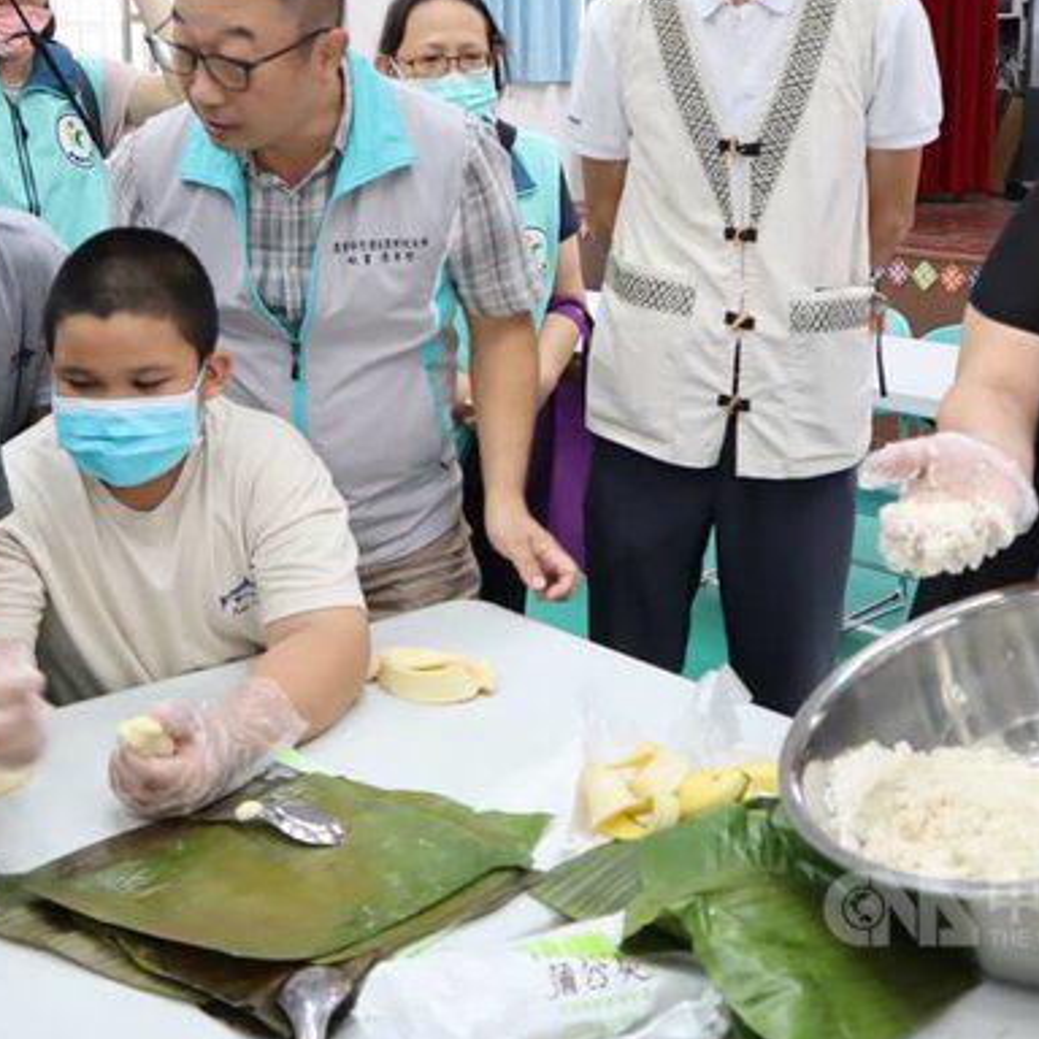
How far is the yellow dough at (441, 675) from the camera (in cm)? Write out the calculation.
Edge pixels: (374, 668), (496, 687)
Physical span across the view ≈ 13.0 cm
Span in the image = √((496 − 374)² + (687 − 668)²) = 123 px
Focal length ≈ 1480 px
Distance from the camera = focal length × physical span ÷ span in the image = 1480 × 13.0 ÷ 123 = 156.4 cm
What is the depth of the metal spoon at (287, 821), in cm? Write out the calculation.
Edge pixels: (235, 803), (343, 841)
Physical span across the view ≈ 9.6 cm
Span in the image = √((343 − 235)² + (841 − 803)²) = 114 px
Distance from the camera = focal length × physical span ÷ span in the image = 1480 × 9.6 ÷ 114 = 124.6 cm
